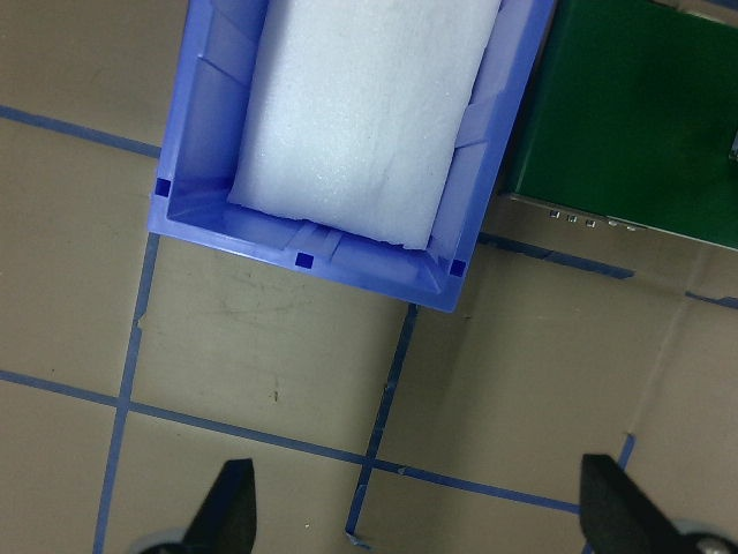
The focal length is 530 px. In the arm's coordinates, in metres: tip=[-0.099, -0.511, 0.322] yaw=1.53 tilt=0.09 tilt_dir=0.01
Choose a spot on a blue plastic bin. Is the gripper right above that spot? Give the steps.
Blue plastic bin: at (302, 256)
Going straight down, the gripper lands at: (384, 272)
Gap right in the picture ≈ -0.056 m
Gap up in the picture ≈ 0.036 m
Picture right, in the arm's axes = (cos(yaw), sin(yaw)) = (cos(1.53), sin(1.53)) = (0.041, 0.999)
Picture up, in the arm's axes = (-sin(yaw), cos(yaw)) = (-0.999, 0.041)
Move = gap right × picture right + gap up × picture up = -0.056 × (0.041, 0.999) + 0.036 × (-0.999, 0.041) = (-0.038, -0.054) m
New position = tip + move = (-0.099, -0.511) + (-0.038, -0.054) = (-0.137, -0.565) m
Distance to move = √((-0.038)² + (-0.054)²) = 0.066 m
Lined up (within 0.02 m)? 0.066 ≥ 0.02, so no
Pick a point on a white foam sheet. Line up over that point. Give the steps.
White foam sheet: at (358, 104)
Going straight down, the gripper lands at: (384, 272)
Gap right in the picture ≈ -0.022 m
Gap up in the picture ≈ 0.139 m
Picture right, in the arm's axes = (cos(yaw), sin(yaw)) = (cos(1.53), sin(1.53)) = (0.041, 0.999)
Picture up, in the arm's axes = (-sin(yaw), cos(yaw)) = (-0.999, 0.041)
Move = gap right × picture right + gap up × picture up = -0.022 × (0.041, 0.999) + 0.139 × (-0.999, 0.041) = (-0.140, -0.016) m
New position = tip + move = (-0.099, -0.511) + (-0.140, -0.016) = (-0.239, -0.527) m
Distance to move = √((-0.140)² + (-0.016)²) = 0.141 m
Lined up to begin with (within 0.02 m)? 0.141 ≥ 0.02, so no
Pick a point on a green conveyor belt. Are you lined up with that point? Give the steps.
Green conveyor belt: at (646, 117)
Going straight down, the gripper lands at: (384, 272)
Gap right in the picture ≈ 0.185 m
Gap up in the picture ≈ 0.126 m
Picture right, in the arm's axes = (cos(yaw), sin(yaw)) = (cos(1.53), sin(1.53)) = (0.041, 0.999)
Picture up, in the arm's axes = (-sin(yaw), cos(yaw)) = (-0.999, 0.041)
Move = gap right × picture right + gap up × picture up = 0.185 × (0.041, 0.999) + 0.126 × (-0.999, 0.041) = (-0.118, 0.190) m
New position = tip + move = (-0.099, -0.511) + (-0.118, 0.190) = (-0.217, -0.321) m
Distance to move = √((-0.118)² + 0.190²) = 0.224 m
Lined up (within 0.02 m)? 0.224 ≥ 0.02, so no
